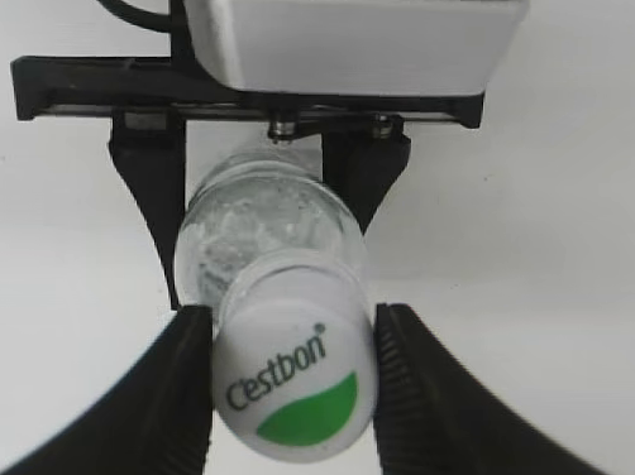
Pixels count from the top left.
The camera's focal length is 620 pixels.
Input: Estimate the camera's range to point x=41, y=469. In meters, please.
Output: 0.069 m
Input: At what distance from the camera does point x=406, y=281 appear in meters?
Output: 0.307 m
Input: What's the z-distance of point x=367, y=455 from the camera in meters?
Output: 0.322 m
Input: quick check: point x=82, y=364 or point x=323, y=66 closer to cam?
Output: Point x=323, y=66
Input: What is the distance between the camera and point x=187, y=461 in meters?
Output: 0.096 m
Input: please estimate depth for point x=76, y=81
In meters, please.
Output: 0.200 m
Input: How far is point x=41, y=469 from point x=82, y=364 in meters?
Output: 0.248 m
